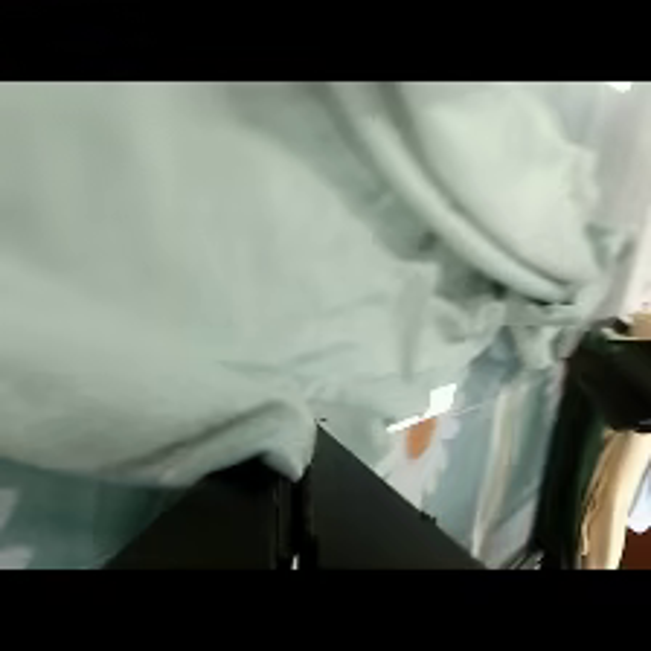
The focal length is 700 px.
depth check: the surface at [329, 265] vs the surface at [623, 449], which is farther
surface at [623, 449]

Ranking the surface at [341, 396] and the surface at [172, 204] by distance from the camera, which comes out farther?
surface at [341, 396]

Hey, which is nearer the camera, the surface at [457, 329] or the surface at [364, 201]?
surface at [364, 201]

Tell me the distance from the camera to the surface at [419, 242]. In m, please. Digits only.
0.324

Tell me the distance between the surface at [419, 242] and the surface at [329, 265]. In m, please. Digits only.
0.069

